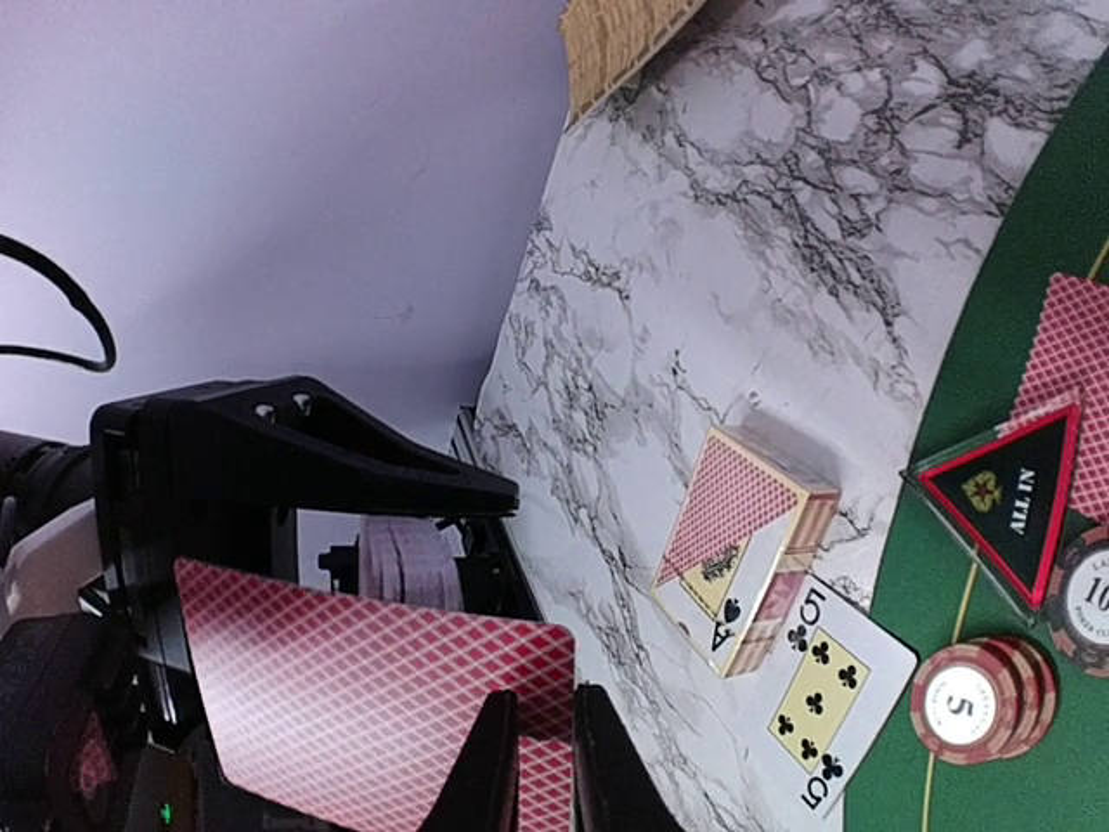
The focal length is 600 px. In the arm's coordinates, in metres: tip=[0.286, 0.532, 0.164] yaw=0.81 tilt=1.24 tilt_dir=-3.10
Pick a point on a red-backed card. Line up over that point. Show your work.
Red-backed card: at (343, 701)
Where the gripper would land: (547, 713)
Offset right in the picture ≈ -0.023 m
Offset up in the picture ≈ -0.002 m
Picture right, in the arm's axes = (cos(yaw), sin(yaw)) = (cos(0.81), sin(0.81)) = (0.689, 0.724)
Picture up, in the arm's axes = (-sin(yaw), cos(yaw)) = (-0.724, 0.689)
Move = offset right * picture right + offset up * picture up = -0.023 * (0.689, 0.724) + (-0.002) * (-0.724, 0.689) = (-0.014, -0.018) m
Goal = tip + move = (0.286, 0.532) + (-0.014, -0.018) = (0.272, 0.514) m
Distance to move = sqrt((-0.014)^2 + (-0.018)^2) = 0.023 m
Already lined up (within 0.02 m)? 0.023 >= 0.02, so no
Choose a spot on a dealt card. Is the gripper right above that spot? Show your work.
Dealt card: at (837, 671)
Where the gripper would land: (547, 713)
Offset right in the picture ≈ -0.051 m (measured in the arm's xy plane; from this camera angle, the point appears right of the landing spot)
Offset up in the picture ≈ -0.021 m (measured in the arm's xy plane; from this camera angle, the point appears above the landing spot)
Picture right, in the arm's axes = (cos(yaw), sin(yaw)) = (cos(0.81), sin(0.81)) = (0.689, 0.724)
Picture up, in the arm's axes = (-sin(yaw), cos(yaw)) = (-0.724, 0.689)
Move = offset right * picture right + offset up * picture up = -0.051 * (0.689, 0.724) + (-0.021) * (-0.724, 0.689) = (-0.020, -0.051) m
Goal = tip + move = (0.286, 0.532) + (-0.020, -0.051) = (0.266, 0.481) m
Distance to move = sqrt((-0.020)^2 + (-0.051)^2) = 0.055 m
Lined up (within 0.02 m)? 0.055 >= 0.02, so no
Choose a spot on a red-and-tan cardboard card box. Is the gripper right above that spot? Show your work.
Red-and-tan cardboard card box: at (756, 512)
Where the gripper would land: (547, 713)
Offset right in the picture ≈ -0.073 m (measured in the arm's xy plane; from this camera angle, the point appears right of the landing spot)
Offset up in the picture ≈ 0.045 m
Picture right, in the arm's axes = (cos(yaw), sin(yaw)) = (cos(0.81), sin(0.81)) = (0.689, 0.724)
Picture up, in the arm's axes = (-sin(yaw), cos(yaw)) = (-0.724, 0.689)
Move = offset right * picture right + offset up * picture up = -0.073 * (0.689, 0.724) + 0.045 * (-0.724, 0.689) = (-0.083, -0.022) m
Goal = tip + move = (0.286, 0.532) + (-0.083, -0.022) = (0.203, 0.510) m
Distance to move = sqrt((-0.083)^2 + (-0.022)^2) = 0.086 m
Lined up (within 0.02 m)? 0.086 >= 0.02, so no
